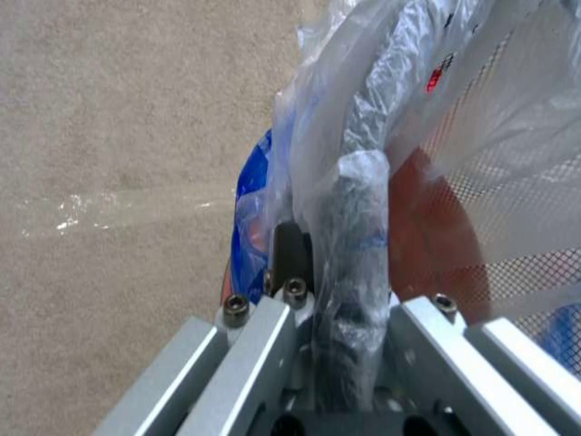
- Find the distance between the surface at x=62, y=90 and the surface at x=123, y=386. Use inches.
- 13.2in
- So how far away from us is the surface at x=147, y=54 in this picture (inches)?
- It's roughly 20.1in from the lens.
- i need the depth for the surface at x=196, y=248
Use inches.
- 17.7in or so.
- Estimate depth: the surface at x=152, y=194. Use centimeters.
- Roughly 44.6cm.
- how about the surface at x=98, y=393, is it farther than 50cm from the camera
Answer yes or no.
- no
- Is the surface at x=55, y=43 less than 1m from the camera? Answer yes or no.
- yes
